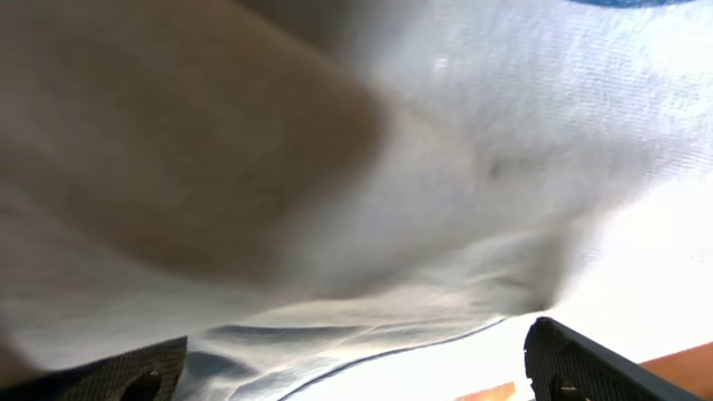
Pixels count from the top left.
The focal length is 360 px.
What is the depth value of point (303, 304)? About 9.7 cm
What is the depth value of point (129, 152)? About 6.4 cm
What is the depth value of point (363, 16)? About 5.7 cm
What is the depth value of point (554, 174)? About 8.3 cm
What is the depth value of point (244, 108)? About 6.2 cm
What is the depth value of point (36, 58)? About 5.2 cm
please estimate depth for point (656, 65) About 7.1 cm
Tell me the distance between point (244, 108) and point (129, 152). About 2.2 cm
